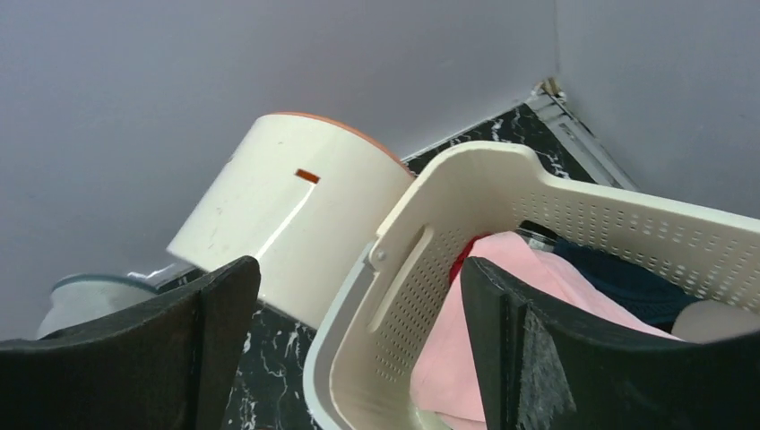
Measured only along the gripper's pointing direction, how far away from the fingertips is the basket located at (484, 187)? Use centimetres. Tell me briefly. 17.6cm.
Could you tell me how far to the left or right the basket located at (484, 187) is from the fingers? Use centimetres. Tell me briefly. Something like 11.1cm right.
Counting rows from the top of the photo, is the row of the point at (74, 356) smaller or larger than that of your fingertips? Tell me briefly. The row number is larger for the point at (74, 356).
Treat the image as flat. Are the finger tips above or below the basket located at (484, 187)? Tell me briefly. The finger tips appear below the basket located at (484, 187) in the image.
